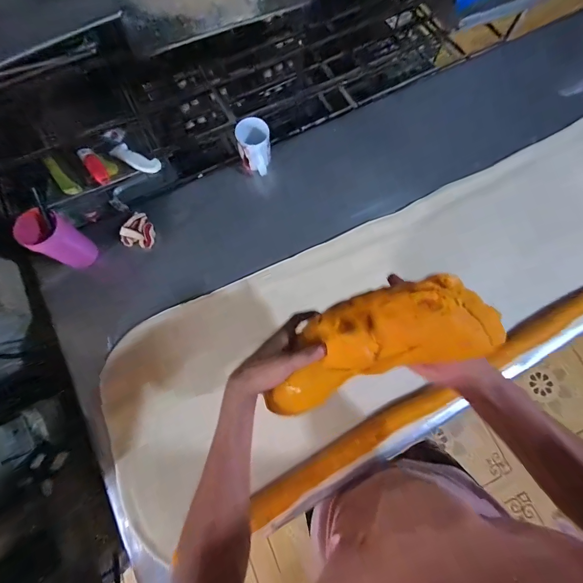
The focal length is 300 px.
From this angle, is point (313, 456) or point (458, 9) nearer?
point (313, 456)

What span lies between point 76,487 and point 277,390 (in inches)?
24.82

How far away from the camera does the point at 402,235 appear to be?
1068 mm

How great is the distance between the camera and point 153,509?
0.568 metres

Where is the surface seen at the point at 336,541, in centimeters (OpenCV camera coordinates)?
(6.8, 38.0, 45.1)

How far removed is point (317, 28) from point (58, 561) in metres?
1.456

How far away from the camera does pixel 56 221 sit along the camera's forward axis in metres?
0.633

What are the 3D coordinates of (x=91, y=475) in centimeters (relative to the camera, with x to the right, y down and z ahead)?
(-48.5, 44.7, 72.1)

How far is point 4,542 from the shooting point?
1.728ft

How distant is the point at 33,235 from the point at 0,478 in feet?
1.518

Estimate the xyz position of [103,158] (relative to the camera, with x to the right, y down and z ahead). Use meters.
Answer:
(-0.435, -0.308, 0.687)

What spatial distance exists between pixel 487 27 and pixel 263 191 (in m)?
0.912

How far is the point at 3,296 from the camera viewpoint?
2.343 feet

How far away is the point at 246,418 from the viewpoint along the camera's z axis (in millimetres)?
396

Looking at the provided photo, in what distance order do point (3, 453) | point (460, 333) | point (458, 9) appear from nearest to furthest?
1. point (460, 333)
2. point (3, 453)
3. point (458, 9)

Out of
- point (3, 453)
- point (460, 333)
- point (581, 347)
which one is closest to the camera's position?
point (460, 333)

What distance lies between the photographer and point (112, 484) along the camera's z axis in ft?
1.948

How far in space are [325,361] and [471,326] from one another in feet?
0.575

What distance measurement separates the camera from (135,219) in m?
0.717

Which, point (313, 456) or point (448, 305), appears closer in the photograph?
point (448, 305)

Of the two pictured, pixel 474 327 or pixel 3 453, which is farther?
pixel 3 453

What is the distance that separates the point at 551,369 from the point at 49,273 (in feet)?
6.530

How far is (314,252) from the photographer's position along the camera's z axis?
33.44 inches
